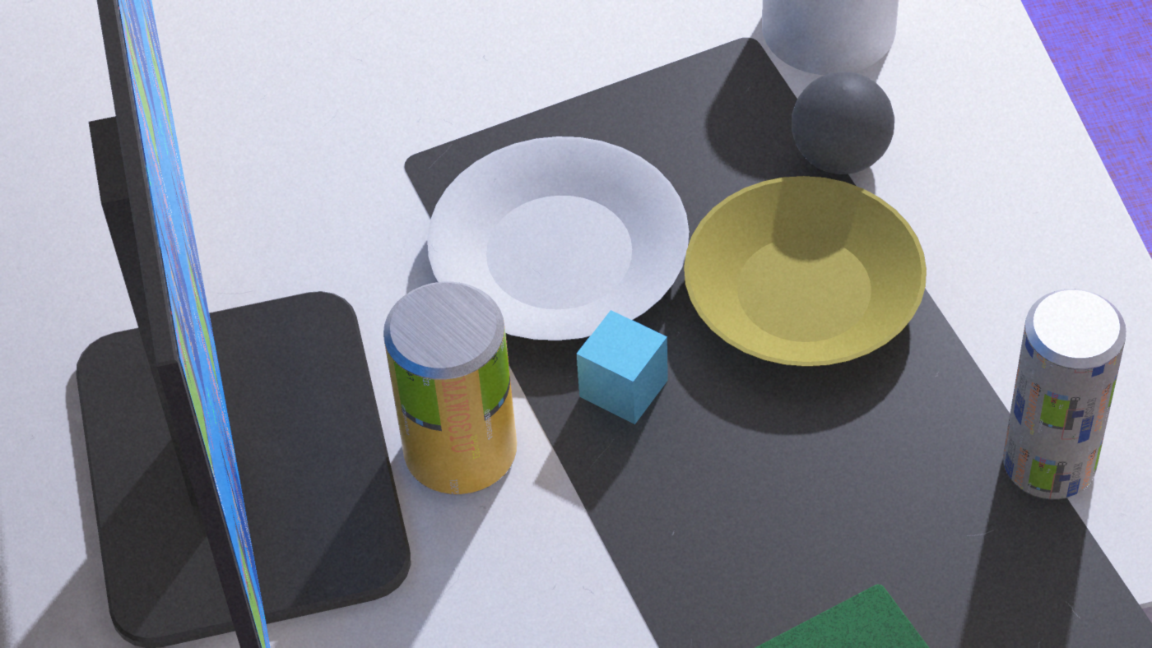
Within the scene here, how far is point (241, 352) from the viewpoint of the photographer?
1.501 metres

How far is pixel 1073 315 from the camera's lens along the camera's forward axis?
1.337m

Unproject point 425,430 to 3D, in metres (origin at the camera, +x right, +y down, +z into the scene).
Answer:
(-0.084, 0.059, 1.394)

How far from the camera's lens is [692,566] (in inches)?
55.50

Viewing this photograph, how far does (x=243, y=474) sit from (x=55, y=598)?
126 mm

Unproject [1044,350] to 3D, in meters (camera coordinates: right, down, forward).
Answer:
(0.247, 0.014, 1.326)

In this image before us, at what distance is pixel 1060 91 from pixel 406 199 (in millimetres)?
423

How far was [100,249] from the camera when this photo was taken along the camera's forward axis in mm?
1567

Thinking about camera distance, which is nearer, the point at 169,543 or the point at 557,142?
the point at 169,543

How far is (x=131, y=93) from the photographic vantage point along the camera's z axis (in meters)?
1.035

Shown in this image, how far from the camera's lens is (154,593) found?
4.602 feet

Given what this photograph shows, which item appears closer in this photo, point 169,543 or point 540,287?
point 169,543

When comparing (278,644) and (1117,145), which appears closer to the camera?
(278,644)

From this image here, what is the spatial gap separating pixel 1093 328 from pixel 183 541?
20.36 inches

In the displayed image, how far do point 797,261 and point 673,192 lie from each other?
88mm

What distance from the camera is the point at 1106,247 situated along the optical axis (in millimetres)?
1534

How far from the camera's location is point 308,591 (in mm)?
1399
